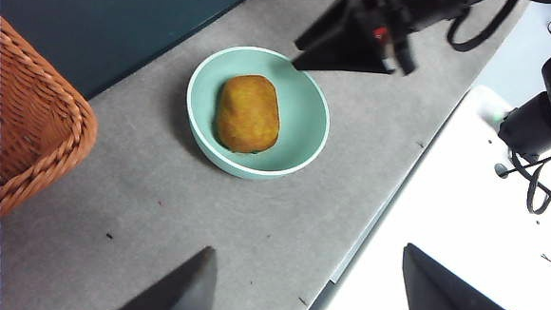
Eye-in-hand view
Is the bowl at x=302, y=105 off the gripper's direction of travel by a distance of at most 0.7 in? (Y/N)
Answer: N
Gripper needs to line up with the basket at x=47, y=120. Right or left?
Answer: left
